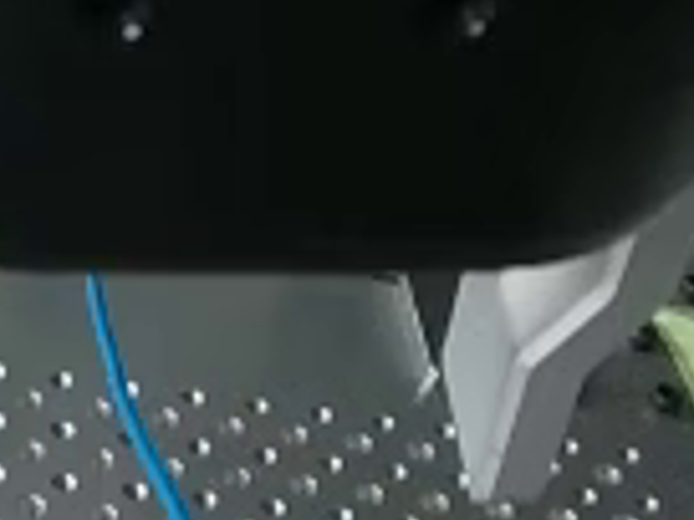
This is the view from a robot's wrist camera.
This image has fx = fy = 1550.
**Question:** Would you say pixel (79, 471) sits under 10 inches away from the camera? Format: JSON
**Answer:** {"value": false}

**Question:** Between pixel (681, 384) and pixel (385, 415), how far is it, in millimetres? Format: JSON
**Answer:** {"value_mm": 112}

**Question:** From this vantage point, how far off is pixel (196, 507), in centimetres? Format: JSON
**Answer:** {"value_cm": 42.2}

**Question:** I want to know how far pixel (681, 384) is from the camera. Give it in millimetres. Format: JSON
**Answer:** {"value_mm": 535}

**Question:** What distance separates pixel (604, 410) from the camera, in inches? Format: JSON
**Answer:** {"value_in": 20.2}

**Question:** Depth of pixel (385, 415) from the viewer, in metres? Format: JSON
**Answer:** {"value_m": 0.478}

